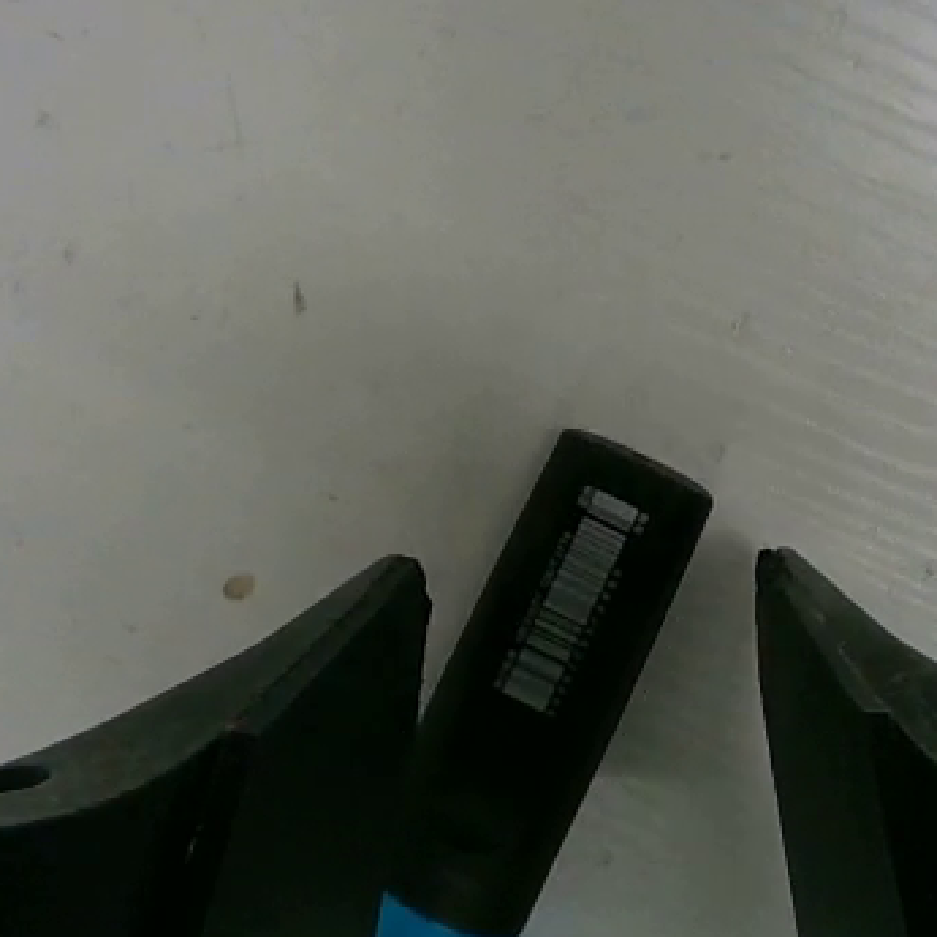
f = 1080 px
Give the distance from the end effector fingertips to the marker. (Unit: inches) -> 0.5
